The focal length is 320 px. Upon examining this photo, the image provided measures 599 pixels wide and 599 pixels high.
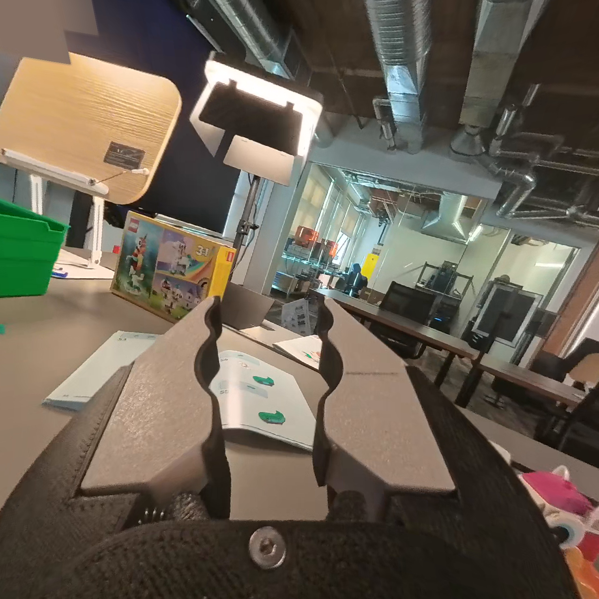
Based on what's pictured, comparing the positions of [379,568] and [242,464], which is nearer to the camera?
[379,568]

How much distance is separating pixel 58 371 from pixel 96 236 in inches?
16.15

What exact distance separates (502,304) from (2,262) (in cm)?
217.5

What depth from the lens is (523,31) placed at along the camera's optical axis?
252.9cm

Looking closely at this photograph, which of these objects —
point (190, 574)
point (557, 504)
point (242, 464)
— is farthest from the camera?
point (242, 464)

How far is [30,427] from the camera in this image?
193 mm

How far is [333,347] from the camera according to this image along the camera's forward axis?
0.102 metres

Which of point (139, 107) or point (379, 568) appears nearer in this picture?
point (379, 568)

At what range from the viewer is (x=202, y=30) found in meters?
1.745

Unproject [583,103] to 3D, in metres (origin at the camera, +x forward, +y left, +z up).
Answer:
(3.616, -2.776, 1.887)

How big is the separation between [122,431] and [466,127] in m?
4.916

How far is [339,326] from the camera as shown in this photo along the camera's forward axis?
112mm

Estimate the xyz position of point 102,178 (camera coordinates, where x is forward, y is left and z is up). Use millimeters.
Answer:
(547, 345, 208)

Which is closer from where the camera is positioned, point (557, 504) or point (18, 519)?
point (18, 519)

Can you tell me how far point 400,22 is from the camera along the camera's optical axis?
2.622m

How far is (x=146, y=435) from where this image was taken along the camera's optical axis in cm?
6.7

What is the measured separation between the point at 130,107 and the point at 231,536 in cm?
70.5

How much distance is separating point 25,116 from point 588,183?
18.813ft

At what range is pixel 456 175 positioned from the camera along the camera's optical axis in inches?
187.18

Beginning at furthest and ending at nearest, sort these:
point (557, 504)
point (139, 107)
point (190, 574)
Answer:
point (139, 107) > point (557, 504) > point (190, 574)

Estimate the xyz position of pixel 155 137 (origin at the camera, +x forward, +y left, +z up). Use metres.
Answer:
(0.558, 0.252, 0.277)

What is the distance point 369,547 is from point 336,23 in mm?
4403

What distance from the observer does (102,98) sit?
57.7 cm
